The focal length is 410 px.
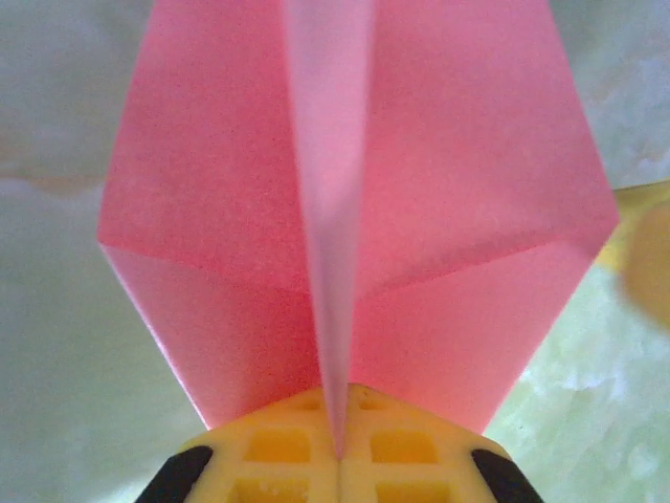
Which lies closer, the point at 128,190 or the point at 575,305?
the point at 128,190

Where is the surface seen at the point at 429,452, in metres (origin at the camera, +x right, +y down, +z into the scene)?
(0.016, 0.033, 0.068)

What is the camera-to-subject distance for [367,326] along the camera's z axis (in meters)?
0.086

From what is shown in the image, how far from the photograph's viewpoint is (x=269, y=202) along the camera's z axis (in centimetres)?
8.6

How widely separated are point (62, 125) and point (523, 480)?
0.305ft

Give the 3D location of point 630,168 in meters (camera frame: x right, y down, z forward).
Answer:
(0.100, -0.028, 0.138)

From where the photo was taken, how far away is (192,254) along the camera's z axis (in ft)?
0.273

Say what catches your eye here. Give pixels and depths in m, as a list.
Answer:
- salmon-pink paper plane (208,211): 0.085 m

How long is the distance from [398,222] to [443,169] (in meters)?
0.018

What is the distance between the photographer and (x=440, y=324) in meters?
0.091

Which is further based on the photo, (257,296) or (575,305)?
(575,305)

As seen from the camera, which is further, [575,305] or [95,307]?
[575,305]

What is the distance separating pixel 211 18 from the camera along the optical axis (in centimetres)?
8.4

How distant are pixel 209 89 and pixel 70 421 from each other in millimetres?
73

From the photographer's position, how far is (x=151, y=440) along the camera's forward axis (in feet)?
0.292

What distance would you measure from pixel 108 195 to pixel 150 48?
0.032 metres

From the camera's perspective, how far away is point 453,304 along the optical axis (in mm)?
90

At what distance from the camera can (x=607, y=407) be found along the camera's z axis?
0.160m
